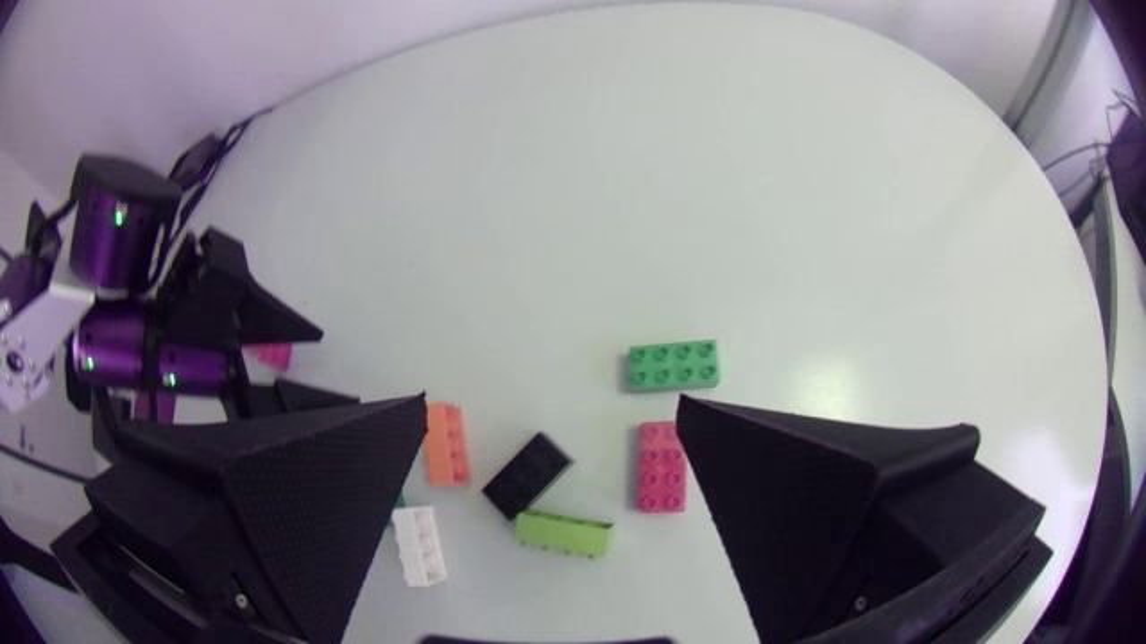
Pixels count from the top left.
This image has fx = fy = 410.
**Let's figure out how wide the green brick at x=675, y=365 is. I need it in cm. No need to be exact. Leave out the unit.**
3

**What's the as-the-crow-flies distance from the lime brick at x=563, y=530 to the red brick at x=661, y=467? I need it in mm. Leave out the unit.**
76

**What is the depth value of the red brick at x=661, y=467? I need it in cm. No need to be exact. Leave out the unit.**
25

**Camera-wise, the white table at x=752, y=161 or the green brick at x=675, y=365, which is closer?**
green brick

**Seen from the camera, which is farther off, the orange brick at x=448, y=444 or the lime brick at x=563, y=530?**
orange brick

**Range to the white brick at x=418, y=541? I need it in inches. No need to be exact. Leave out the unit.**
10

